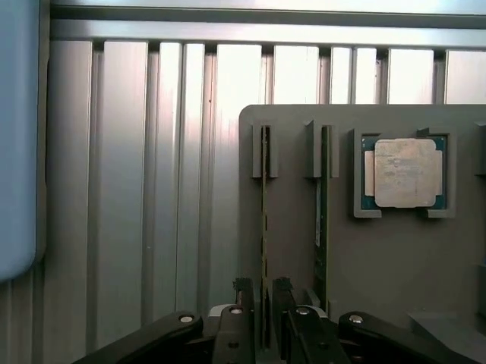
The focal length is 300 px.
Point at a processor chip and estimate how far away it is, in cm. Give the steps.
Location: (403, 173)
Opposite edges: (407, 138), (407, 208)
Size in pixels = 208 − 138 = 70 px
True size ≈ 4.4 cm
Distance from the camera = focal length × true size / size in pixels = 300 × 4.4 / 70 = 18.9 cm
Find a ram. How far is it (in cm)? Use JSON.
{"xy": [264, 220], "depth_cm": 18.1}
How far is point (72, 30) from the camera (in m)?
0.21
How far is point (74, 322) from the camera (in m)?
0.21
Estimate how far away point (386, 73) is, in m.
0.21
